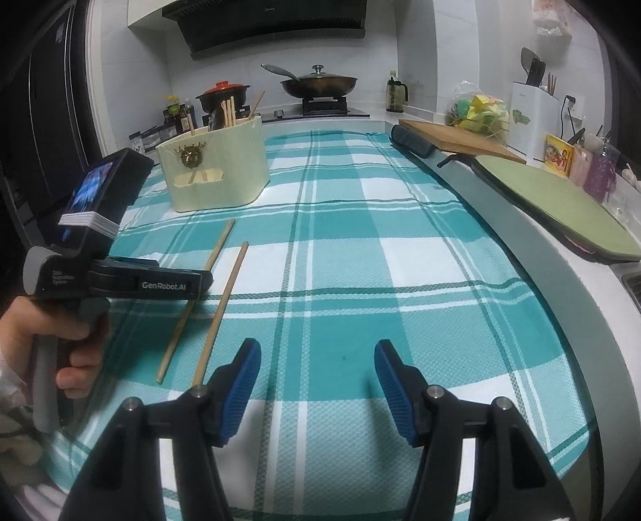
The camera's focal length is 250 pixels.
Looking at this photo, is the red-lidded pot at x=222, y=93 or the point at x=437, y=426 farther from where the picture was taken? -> red-lidded pot at x=222, y=93
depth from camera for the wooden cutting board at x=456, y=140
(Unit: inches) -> 14.1
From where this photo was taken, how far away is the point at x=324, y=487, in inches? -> 3.9
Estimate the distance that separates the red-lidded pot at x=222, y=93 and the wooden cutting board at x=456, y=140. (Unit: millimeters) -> 903
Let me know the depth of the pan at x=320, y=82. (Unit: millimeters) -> 703
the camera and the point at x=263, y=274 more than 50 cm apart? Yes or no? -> No
